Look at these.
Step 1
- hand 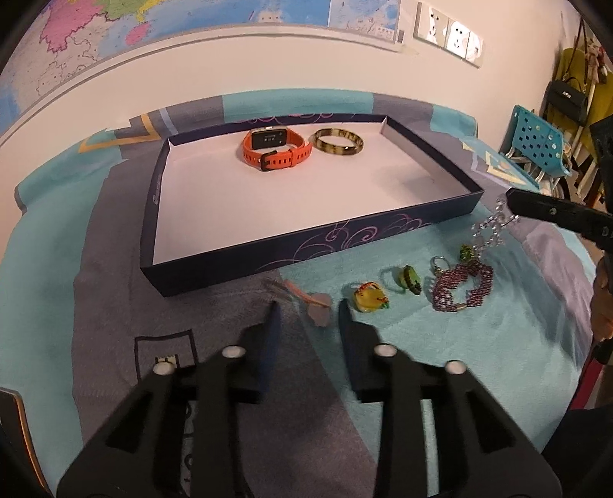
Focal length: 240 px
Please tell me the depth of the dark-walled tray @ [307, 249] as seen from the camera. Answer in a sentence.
I'd say 0.146 m.
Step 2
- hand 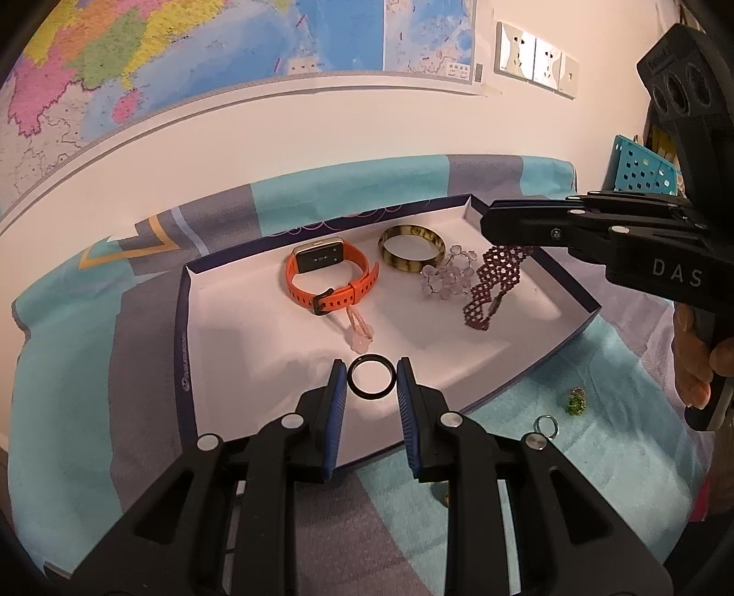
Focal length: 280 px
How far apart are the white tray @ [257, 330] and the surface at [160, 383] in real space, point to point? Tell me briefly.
Roughly 0.087 m in a straight line.
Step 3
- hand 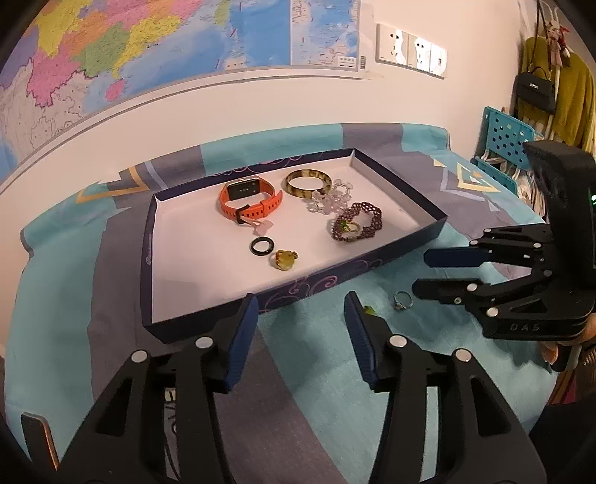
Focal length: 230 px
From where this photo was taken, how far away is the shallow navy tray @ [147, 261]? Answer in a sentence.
I'd estimate 0.172 m.
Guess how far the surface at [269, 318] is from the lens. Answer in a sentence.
The depth is 0.168 m.
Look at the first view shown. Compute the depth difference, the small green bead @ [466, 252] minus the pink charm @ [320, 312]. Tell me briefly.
Estimated 0.032 m.
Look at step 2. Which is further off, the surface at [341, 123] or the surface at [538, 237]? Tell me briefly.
the surface at [341, 123]
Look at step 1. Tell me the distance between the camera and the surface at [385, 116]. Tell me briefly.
0.294 m.
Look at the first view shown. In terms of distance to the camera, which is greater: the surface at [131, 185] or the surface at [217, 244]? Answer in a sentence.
I'd go with the surface at [131, 185].
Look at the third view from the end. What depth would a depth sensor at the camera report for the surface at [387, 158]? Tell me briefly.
Looks like 0.262 m.
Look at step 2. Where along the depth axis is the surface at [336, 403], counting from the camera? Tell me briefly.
About 0.090 m.
